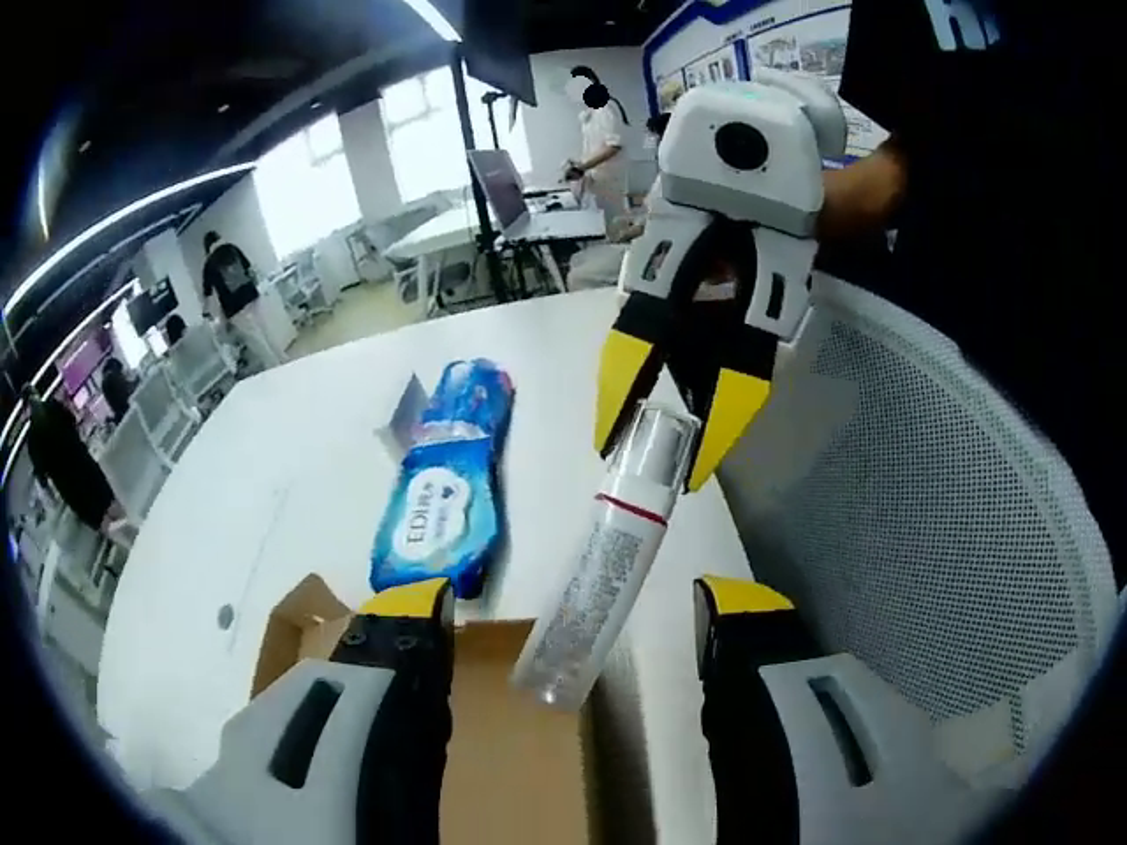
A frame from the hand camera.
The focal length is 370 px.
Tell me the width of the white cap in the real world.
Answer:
24 millimetres
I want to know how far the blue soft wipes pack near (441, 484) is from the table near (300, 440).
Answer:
362 millimetres
